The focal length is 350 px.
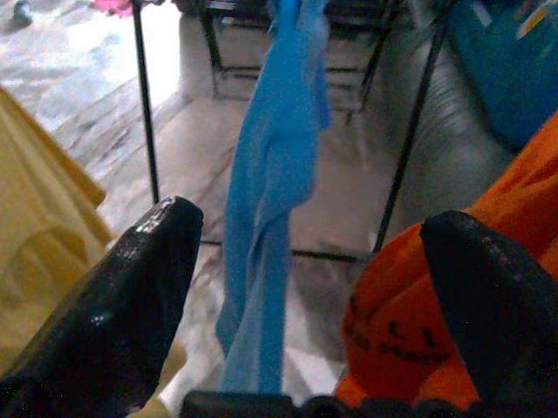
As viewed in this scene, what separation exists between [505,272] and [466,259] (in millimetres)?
12

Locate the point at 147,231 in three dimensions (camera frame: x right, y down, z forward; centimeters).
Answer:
(-2.8, 0.6, 7.6)

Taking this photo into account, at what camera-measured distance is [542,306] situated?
0.204 ft

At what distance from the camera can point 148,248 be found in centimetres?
7.2

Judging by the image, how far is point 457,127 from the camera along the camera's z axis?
0.62 meters

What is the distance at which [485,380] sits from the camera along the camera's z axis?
7.4 cm

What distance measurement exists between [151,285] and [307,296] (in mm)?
797

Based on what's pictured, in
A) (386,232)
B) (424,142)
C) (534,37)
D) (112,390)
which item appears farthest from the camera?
(386,232)

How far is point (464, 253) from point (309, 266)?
806mm

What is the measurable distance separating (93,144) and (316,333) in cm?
87.2

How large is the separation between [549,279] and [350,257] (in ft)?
2.73

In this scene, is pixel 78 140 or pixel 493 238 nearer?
pixel 493 238

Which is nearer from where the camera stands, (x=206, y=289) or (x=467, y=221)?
(x=467, y=221)

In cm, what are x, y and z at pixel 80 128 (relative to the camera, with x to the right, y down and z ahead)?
(-63.9, -24.5, 113.9)

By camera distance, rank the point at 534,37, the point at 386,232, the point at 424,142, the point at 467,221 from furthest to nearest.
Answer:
the point at 386,232 → the point at 424,142 → the point at 534,37 → the point at 467,221

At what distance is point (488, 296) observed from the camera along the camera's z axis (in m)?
0.07

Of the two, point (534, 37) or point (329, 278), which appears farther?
point (329, 278)

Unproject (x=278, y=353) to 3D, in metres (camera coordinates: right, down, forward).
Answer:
(0.000, 0.042, 0.097)

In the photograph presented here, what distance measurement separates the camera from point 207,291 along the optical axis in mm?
836

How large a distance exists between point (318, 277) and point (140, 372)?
2.676ft

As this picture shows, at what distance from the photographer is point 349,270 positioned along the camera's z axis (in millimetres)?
871

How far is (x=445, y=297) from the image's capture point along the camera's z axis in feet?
0.30

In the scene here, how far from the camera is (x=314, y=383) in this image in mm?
727
